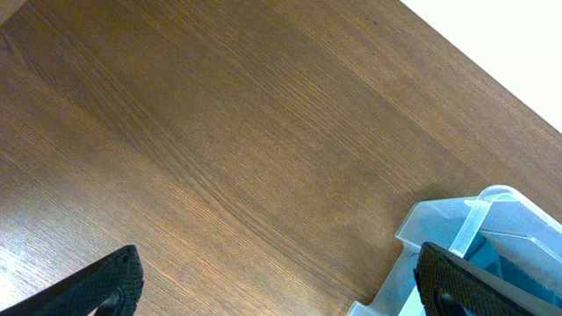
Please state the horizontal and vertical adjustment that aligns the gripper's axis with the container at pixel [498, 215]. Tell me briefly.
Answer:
Move the gripper 24.5 cm right and 12.6 cm down.
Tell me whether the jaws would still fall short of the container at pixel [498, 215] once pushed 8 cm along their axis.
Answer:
Yes.
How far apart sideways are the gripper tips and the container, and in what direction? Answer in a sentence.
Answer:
The lateral shift required before the jaws line up with the container is 24.5 cm right.
